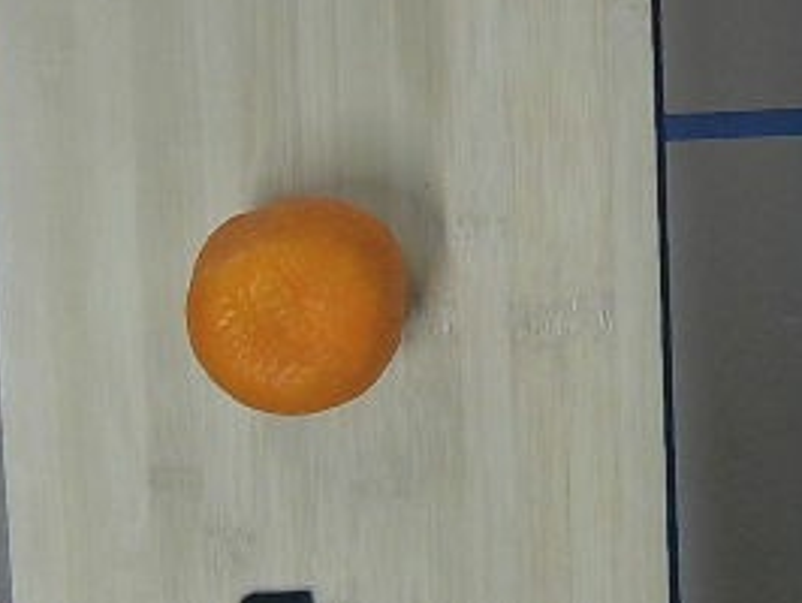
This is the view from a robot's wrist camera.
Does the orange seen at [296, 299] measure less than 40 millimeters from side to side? No.
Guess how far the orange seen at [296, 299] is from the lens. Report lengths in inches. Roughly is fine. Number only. 18
